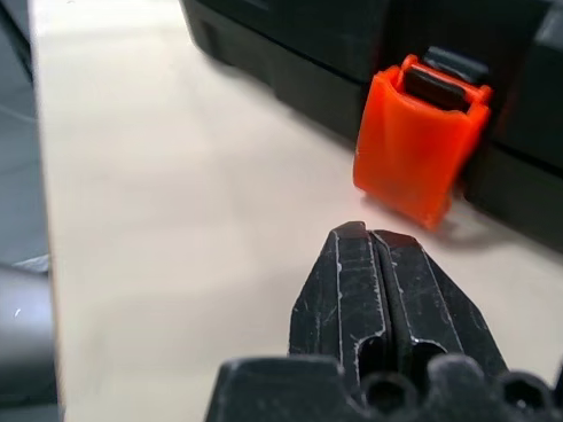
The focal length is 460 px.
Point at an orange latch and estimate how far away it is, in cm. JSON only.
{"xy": [424, 119], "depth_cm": 10.4}
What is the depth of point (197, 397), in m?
0.102
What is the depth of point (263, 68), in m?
0.163
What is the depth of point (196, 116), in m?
0.168
